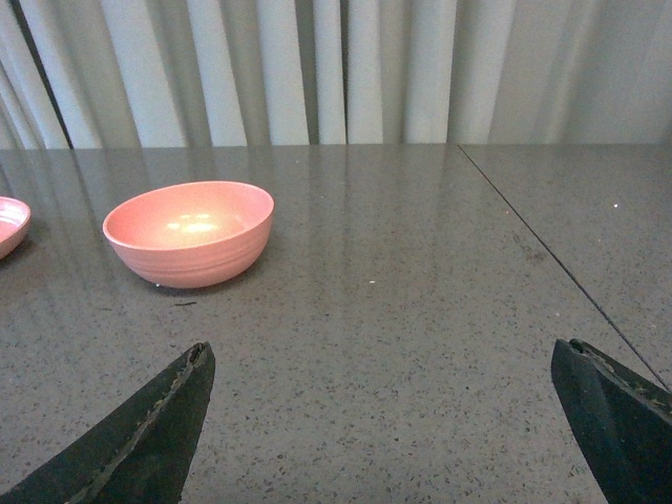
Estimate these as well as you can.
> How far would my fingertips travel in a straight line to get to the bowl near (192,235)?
338 millimeters
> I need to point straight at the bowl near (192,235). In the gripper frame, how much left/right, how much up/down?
148 millimeters left, 114 millimeters down
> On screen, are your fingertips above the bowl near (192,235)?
no
